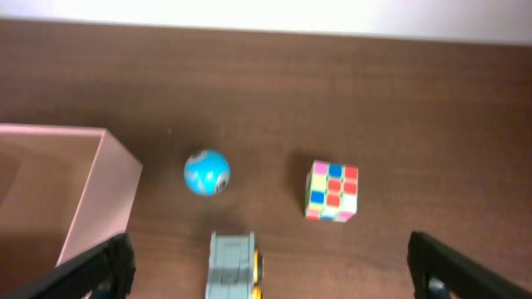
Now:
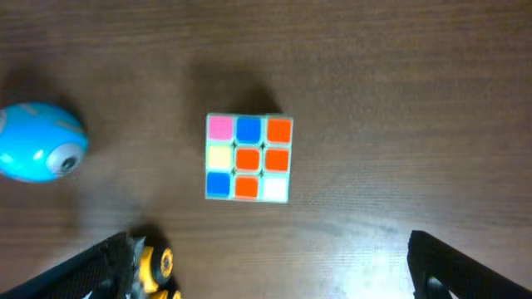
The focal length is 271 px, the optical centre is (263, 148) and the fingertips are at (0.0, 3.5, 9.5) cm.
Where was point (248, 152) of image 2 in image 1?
[335, 181]
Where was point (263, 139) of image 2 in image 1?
[342, 175]
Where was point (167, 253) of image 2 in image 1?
[263, 262]
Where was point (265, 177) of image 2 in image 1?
[343, 196]
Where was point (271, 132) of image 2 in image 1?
[347, 173]
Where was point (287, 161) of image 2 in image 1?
[355, 189]
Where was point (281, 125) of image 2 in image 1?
[352, 170]
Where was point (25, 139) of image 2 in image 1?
[207, 166]
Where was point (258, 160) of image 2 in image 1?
[340, 187]
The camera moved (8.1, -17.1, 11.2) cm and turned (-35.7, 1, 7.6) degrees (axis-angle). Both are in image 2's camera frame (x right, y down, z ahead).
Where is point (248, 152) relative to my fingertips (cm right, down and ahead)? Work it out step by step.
Match in image 1: (335, 181)
Lens distortion: small
Without the rotation = (335, 181) rotated by (35.7, -1, -7.6) degrees = (331, -12)
Disparity in y = -12 - 152 = -164 px
Pixels from centre = -12 - 148 = -160 px
Depth = (focal length × move down - pixels from centre × move ahead) / disparity = (271 × (-17.1) - (-160) × 11.2) / (-164) = (-4634.1 - (-1792)) / (-164) = -2842.1 / (-164) = 17.3 cm
Right of the camera = (x - centre x) × depth / focal length = (248 - 263) × 17.3 / 271 = -1.0 cm
Down from the camera = (y - centre y) × depth / focal length = (152 - 148) × 17.3 / 271 = 0.3 cm
Offset = (right, down, depth) - fingertips = (-1.0, 0.3, 17.3) - (0.0, 3.5, 9.5) = (-1.0, -3.2, 7.8) cm
Between the fingers? no
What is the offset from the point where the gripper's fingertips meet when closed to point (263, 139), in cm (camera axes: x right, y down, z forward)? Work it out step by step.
Match in image 1: (342, 175)
Lens distortion: small
Without the rotation = (342, 175) rotated by (35.7, -1, -7.6) degrees = (340, -21)
Disparity in y = -21 - 139 = -160 px
Pixels from centre = -21 - 148 = -169 px
Depth = (focal length × move down - pixels from centre × move ahead) / disparity = (271 × (-17.1) - (-169) × 11.2) / (-160) = (-4634.1 - (-1892.8)) / (-160) = -2741.3 / (-160) = 17.1 cm
Right of the camera = (x - centre x) × depth / focal length = (263 - 263) × 17.1 / 271 = 0.0 cm
Down from the camera = (y - centre y) × depth / focal length = (139 - 148) × 17.1 / 271 = -0.6 cm
Offset = (right, down, depth) - fingertips = (0.0, -0.6, 17.1) - (0.0, 3.5, 9.5) = (0.0, -4.1, 7.6) cm
Between the fingers? no
